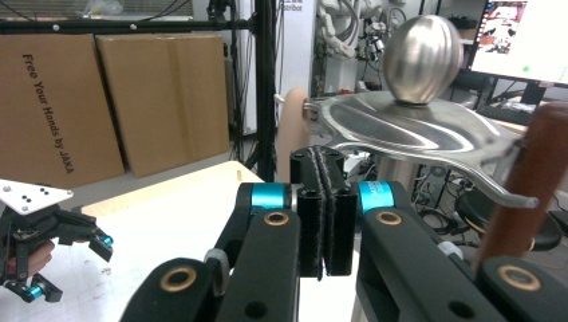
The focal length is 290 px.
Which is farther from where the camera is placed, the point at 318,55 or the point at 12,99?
the point at 318,55

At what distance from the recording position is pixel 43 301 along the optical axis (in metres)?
0.47

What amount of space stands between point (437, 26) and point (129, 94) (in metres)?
2.00

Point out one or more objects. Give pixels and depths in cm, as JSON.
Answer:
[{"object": "cardboard box", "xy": [63, 109], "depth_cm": 167.4}]

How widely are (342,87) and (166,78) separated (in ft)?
6.52

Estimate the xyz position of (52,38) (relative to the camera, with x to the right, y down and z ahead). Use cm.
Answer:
(-123.0, -64.7, 153.6)

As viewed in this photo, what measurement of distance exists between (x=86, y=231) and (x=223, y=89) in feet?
6.14

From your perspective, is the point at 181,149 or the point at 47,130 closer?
the point at 47,130

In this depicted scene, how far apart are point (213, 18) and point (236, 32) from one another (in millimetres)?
236

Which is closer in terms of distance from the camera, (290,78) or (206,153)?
(206,153)

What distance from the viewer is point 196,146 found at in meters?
2.22

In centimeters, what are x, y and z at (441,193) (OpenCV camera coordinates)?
(94.1, 20.2, 173.8)

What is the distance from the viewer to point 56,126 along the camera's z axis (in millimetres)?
1687

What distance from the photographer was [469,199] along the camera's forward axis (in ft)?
3.66

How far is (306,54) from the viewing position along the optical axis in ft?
8.47

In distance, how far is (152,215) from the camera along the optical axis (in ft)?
2.19

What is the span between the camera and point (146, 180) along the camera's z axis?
2021mm

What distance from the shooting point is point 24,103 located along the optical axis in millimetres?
1556
